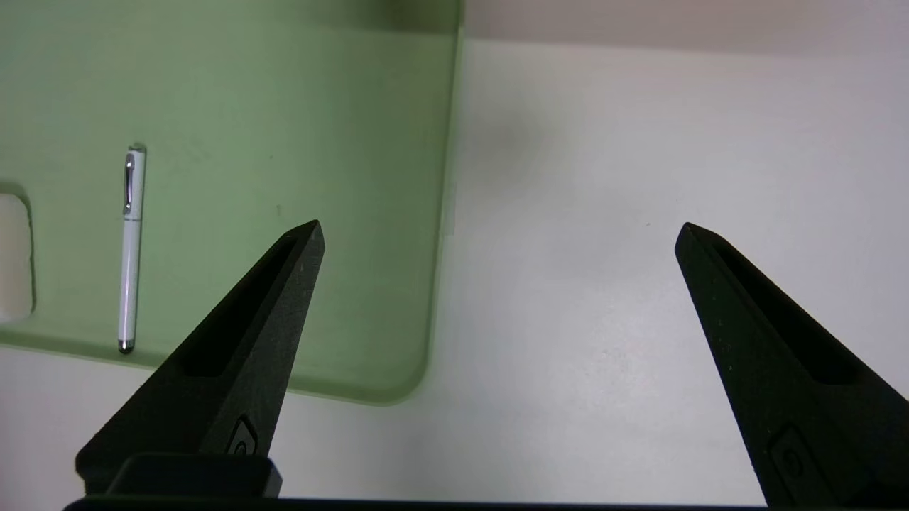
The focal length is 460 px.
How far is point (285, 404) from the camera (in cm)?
30.7
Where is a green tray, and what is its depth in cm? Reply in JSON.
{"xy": [279, 96], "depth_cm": 29.3}
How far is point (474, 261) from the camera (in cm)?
28.9
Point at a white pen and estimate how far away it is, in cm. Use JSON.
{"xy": [133, 178], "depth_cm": 30.1}
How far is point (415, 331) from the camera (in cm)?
29.4
